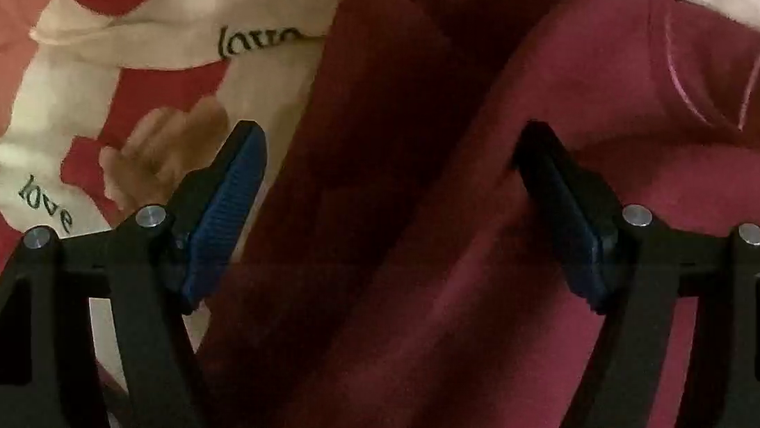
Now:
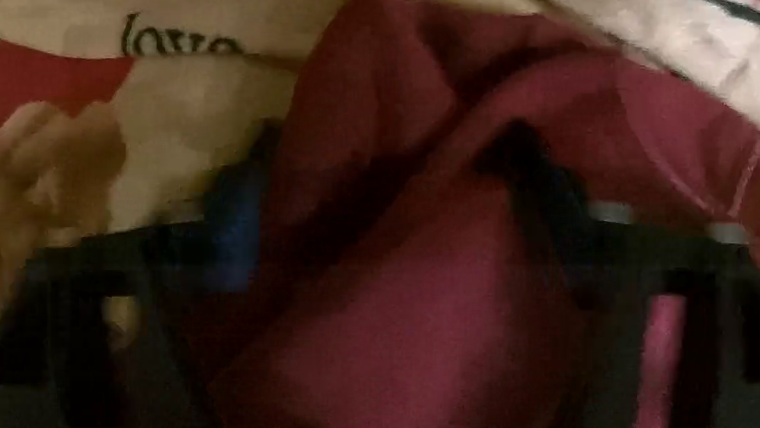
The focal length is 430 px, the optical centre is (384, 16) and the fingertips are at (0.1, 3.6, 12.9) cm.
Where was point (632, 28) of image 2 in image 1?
out of view
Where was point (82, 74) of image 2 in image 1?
[191, 79]
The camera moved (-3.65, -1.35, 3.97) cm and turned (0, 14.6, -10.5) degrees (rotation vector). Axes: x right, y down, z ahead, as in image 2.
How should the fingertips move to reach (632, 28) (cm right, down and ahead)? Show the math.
In image 1: out of view, so can't triangulate
Depth by eye ~ 13.5 cm
Right of the camera ~ 8.8 cm
Down from the camera ~ 0.4 cm
Offset = (right, down, depth) - fingertips = (8.8, 0.4, 13.5) - (0.1, 3.6, 12.9) = (8.7, -3.2, 0.6) cm
Is that point where the fingertips would close? no
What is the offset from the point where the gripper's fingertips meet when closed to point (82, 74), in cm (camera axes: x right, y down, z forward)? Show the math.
In image 1: (191, 79)
Lens distortion: too large to triangulate
Depth by eye ~ 14.0 cm
Right of the camera ~ -12.1 cm
Down from the camera ~ 2.3 cm
Offset = (right, down, depth) - fingertips = (-12.1, 2.3, 14.0) - (0.1, 3.6, 12.9) = (-12.2, -1.3, 1.1) cm
Is that point where the fingertips would close? no
